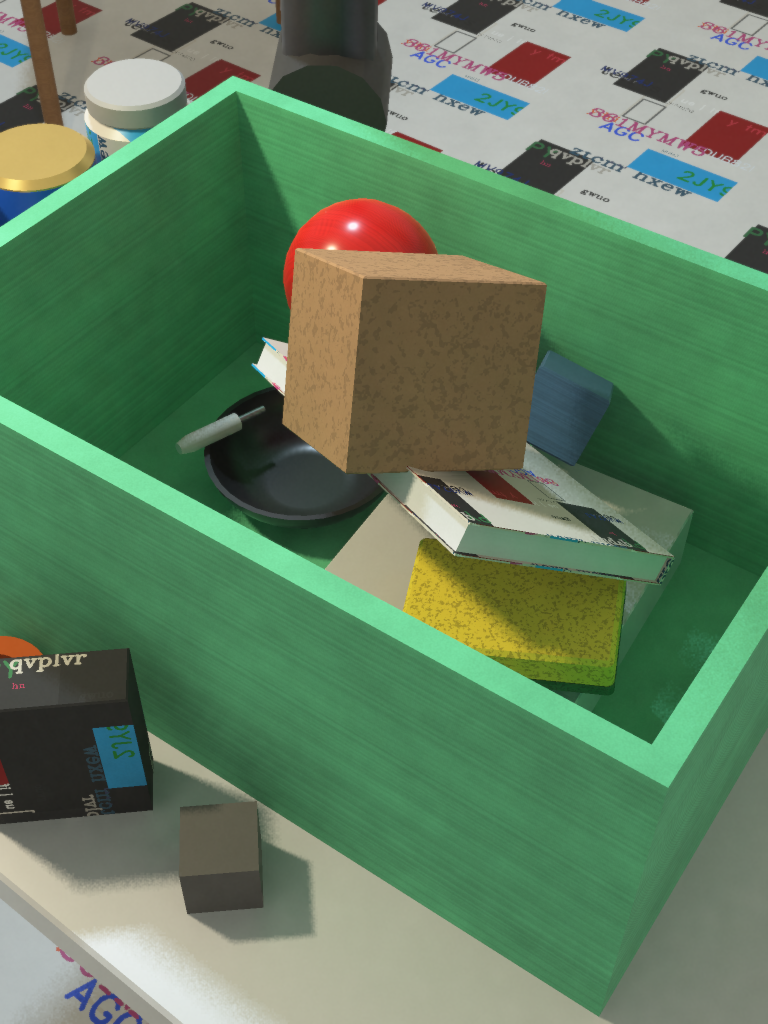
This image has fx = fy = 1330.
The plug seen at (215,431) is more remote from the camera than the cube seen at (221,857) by 0.161 m.
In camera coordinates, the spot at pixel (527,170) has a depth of 2.055 m.
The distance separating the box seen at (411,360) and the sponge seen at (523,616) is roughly 0.131 m.
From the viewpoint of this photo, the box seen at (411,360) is 0.507 m away.
